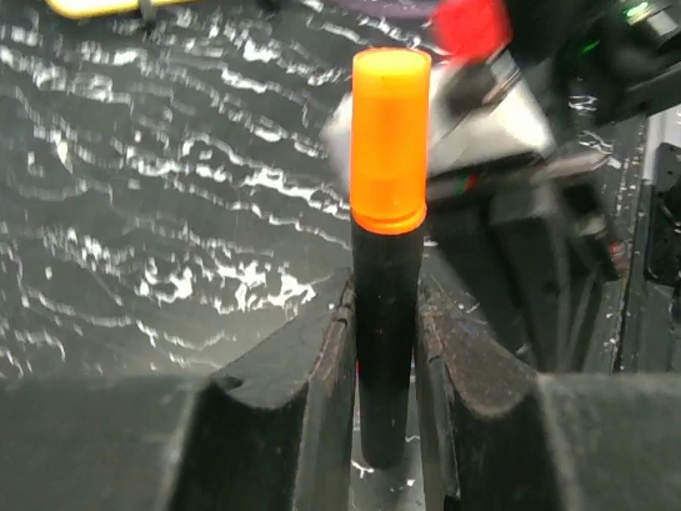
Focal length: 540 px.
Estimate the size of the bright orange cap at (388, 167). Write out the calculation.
Actual size ≈ 3.5 cm
Endpoints: (387, 234), (392, 49)
Size in pixels = √((392 − 387)² + (234 − 49)²) = 185 px
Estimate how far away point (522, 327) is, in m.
0.229
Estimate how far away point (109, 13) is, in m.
0.616
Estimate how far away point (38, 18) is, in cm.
59.1
